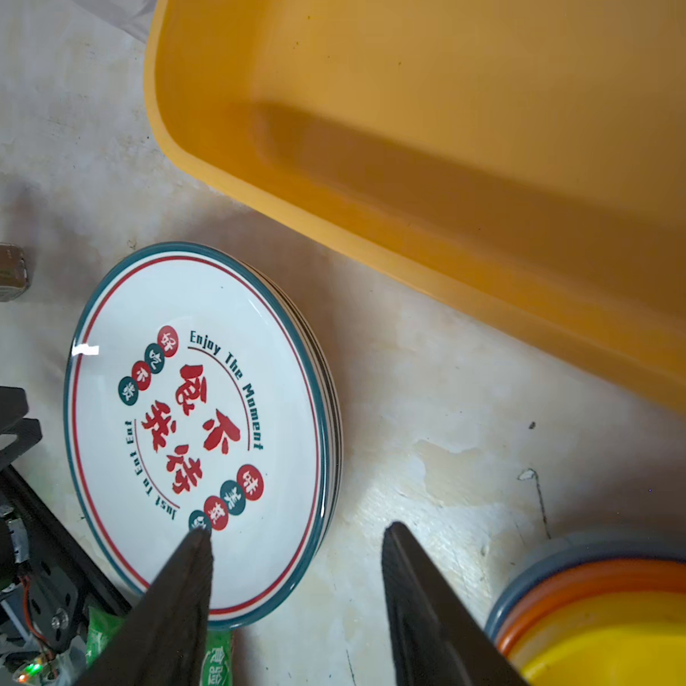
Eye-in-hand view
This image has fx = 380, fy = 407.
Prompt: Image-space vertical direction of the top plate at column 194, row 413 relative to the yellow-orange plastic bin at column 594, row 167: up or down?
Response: down

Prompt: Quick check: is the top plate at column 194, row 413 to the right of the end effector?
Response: no

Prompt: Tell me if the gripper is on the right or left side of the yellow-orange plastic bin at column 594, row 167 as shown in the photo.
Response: left

